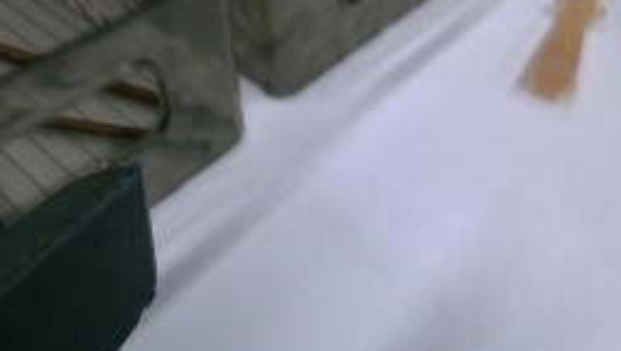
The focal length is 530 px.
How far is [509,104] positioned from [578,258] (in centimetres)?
7.9

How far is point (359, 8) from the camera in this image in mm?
232

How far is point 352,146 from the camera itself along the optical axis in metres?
0.215

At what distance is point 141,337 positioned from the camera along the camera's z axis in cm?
16.8

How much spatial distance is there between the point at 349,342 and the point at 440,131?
3.87 inches

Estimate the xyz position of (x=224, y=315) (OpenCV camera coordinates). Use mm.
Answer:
(-26, 44, 172)

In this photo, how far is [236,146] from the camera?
21.5 centimetres

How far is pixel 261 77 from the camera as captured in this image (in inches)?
9.04

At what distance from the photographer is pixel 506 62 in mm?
249

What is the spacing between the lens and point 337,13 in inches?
8.71

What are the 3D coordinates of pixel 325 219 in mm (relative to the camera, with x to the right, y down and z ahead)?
(6, 16, 194)

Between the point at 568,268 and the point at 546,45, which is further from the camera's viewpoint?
the point at 546,45

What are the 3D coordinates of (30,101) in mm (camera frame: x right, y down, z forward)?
(-68, -18, 135)

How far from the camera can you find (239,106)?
0.674 ft

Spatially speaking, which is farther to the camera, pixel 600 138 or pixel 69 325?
pixel 600 138

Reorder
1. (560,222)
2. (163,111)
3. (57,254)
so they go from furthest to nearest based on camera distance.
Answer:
(560,222)
(163,111)
(57,254)

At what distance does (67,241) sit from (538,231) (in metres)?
0.168

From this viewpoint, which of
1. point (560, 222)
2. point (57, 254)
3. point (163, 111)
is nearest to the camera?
point (57, 254)

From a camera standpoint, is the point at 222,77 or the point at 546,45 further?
the point at 546,45

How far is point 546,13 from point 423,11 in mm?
69

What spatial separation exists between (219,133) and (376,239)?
0.230 ft

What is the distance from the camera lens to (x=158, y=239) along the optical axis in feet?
0.620

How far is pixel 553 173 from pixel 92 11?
21.9 cm
